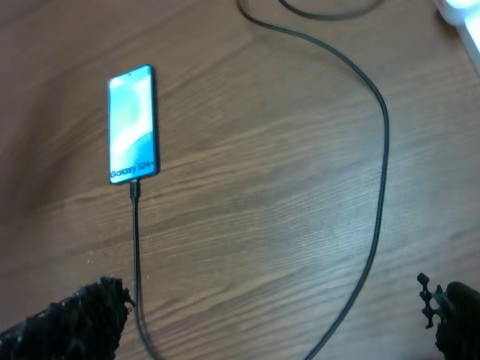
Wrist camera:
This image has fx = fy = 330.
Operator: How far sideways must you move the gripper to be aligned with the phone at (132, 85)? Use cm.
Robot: 21.3 cm to the left.
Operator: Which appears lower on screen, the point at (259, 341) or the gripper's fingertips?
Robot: The point at (259, 341).
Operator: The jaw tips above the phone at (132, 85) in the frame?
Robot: No.
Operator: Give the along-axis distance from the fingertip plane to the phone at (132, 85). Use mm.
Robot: 381 mm.
